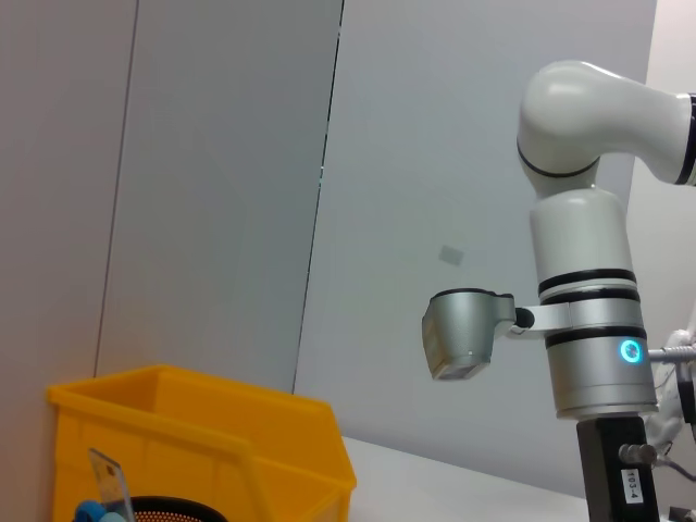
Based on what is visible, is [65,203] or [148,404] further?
[148,404]

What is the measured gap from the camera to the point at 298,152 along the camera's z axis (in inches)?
34.03

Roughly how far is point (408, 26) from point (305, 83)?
17.0 centimetres

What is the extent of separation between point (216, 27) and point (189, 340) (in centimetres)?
31.9

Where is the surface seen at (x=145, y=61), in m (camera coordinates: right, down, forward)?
(-0.168, -0.174, 0.573)

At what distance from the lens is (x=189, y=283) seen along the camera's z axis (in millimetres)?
680

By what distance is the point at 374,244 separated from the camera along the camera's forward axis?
0.918m

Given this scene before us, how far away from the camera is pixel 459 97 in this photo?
2.883ft

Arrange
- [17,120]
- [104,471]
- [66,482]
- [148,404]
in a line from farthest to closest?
[148,404]
[66,482]
[17,120]
[104,471]

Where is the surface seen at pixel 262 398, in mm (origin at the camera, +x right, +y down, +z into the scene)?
(-71, 122, 600)

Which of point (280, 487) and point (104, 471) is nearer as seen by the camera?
point (104, 471)

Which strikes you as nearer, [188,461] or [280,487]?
[188,461]

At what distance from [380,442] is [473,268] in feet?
0.893

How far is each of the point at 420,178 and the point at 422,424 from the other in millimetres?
333

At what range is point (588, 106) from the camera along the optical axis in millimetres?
451

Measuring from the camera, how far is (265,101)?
0.768 m

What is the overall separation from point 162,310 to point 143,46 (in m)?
0.243

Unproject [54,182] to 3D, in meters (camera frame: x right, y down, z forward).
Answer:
(-0.214, -0.062, 0.502)

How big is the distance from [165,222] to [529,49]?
1.697ft

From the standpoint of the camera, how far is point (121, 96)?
0.552 metres

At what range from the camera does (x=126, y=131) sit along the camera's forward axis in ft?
1.851

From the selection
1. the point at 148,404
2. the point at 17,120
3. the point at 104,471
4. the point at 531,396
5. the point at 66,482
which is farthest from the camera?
the point at 531,396

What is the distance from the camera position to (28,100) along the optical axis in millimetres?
470
